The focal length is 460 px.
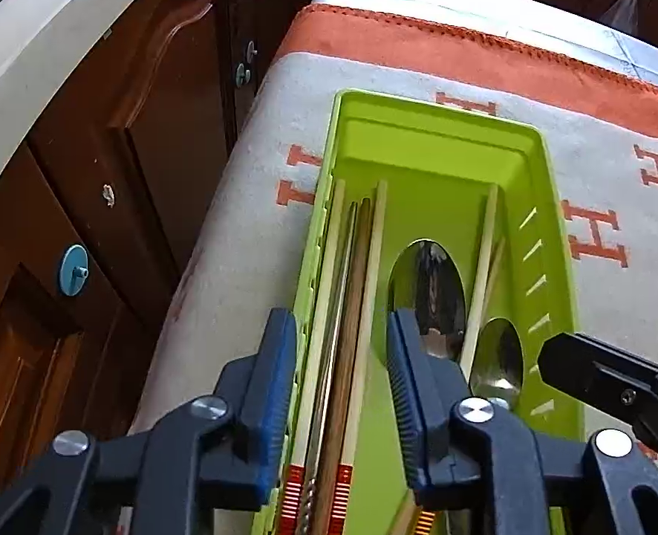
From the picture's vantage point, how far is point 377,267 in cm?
22.2

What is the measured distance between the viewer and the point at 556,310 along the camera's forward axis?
0.186m

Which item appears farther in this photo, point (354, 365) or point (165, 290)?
point (165, 290)

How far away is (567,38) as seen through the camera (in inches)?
14.99

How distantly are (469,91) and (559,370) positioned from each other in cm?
23.8

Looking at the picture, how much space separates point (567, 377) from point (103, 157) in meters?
0.320

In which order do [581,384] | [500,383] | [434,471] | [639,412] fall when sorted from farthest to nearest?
1. [500,383]
2. [581,384]
3. [639,412]
4. [434,471]

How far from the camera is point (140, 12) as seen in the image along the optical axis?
0.284 m

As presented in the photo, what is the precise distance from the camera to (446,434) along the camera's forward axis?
0.256 ft

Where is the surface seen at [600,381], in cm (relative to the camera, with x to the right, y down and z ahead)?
(8.2, 3.7, 11.8)

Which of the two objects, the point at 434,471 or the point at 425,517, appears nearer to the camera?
the point at 434,471

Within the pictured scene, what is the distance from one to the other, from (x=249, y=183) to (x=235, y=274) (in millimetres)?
57

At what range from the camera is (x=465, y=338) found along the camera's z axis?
0.199 metres

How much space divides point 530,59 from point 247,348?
33.3 centimetres

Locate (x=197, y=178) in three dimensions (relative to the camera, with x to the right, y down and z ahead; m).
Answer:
(-0.162, -0.106, 0.534)

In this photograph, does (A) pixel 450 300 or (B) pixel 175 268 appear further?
(B) pixel 175 268

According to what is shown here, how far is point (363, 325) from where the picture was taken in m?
0.207

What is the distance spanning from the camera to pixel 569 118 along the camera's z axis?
307mm

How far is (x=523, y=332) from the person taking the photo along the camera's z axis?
21.0 cm

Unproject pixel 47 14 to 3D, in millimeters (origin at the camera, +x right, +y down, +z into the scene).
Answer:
(-142, -120, 169)

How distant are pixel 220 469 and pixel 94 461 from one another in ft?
0.074

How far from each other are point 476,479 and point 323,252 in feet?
0.516

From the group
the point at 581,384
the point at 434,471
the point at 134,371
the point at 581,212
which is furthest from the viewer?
the point at 134,371
